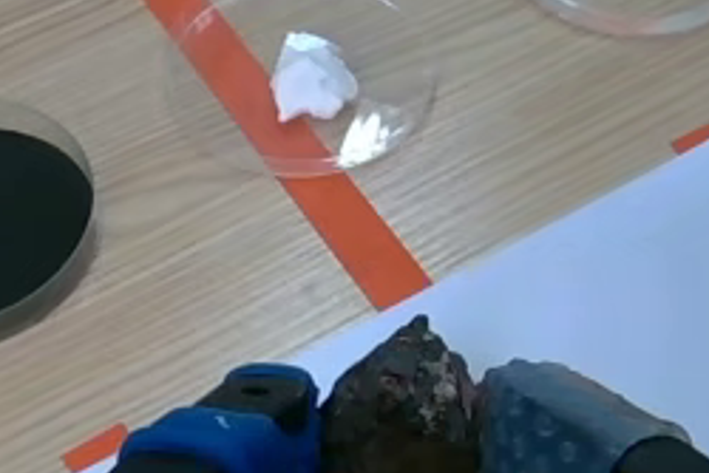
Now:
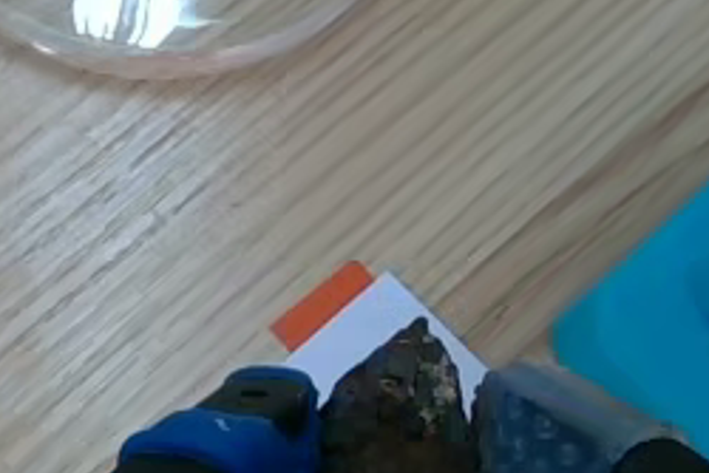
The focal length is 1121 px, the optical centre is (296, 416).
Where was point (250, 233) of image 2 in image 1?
[662, 103]
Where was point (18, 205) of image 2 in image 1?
[548, 77]
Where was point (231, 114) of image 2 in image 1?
[656, 53]
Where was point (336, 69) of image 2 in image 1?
out of view
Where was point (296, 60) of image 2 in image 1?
[691, 34]
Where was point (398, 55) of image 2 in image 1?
out of view
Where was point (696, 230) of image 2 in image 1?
out of view
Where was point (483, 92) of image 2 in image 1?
out of view
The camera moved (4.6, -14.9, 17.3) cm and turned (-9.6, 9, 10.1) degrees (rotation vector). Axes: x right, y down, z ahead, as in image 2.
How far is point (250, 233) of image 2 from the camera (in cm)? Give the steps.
Same point in image 1: (662, 103)
Lens distortion: small
With the camera's turn undone = (662, 103) rotated by (9.6, -9, -10.1) degrees = (415, -143)
Shift in y = -143 - 233 = -376 px
Pixels from centre = -143 - 416 = -559 px
Depth = (focal length * move down - pixels from centre * move ahead) / shift = (1121 * (-14.9) - (-559) * 17.3) / (-376) = (-16702.9 - (-9670.7)) / (-376) = -7032.2 / (-376) = 18.7 cm
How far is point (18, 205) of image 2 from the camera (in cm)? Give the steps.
Same point in image 1: (548, 77)
Lens distortion: small
With the camera's turn undone = (548, 77) rotated by (9.6, -9, -10.1) degrees = (296, -158)
Shift in y = -158 - 205 = -363 px
Pixels from centre = -158 - 416 = -574 px
Depth = (focal length * move down - pixels from centre * move ahead) / shift = (1121 * (-14.9) - (-574) * 17.3) / (-363) = (-16702.9 - (-9930.2)) / (-363) = -6772.7 / (-363) = 18.7 cm
